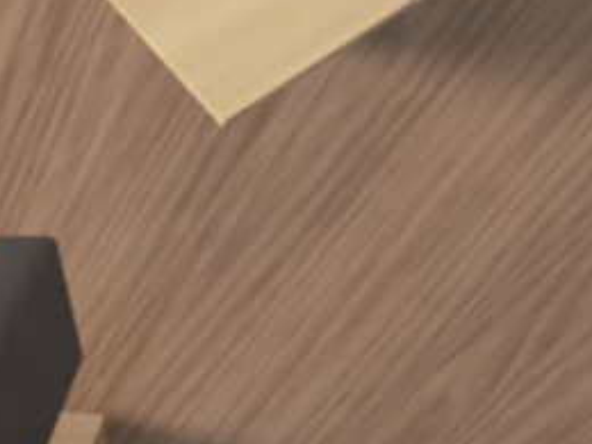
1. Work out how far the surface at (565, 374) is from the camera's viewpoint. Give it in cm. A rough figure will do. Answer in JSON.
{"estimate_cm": 21}
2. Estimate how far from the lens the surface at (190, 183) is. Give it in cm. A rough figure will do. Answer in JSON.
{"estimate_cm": 19}
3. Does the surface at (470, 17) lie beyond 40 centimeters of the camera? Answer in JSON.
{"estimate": false}
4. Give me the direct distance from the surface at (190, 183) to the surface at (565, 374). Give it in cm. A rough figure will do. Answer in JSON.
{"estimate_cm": 9}
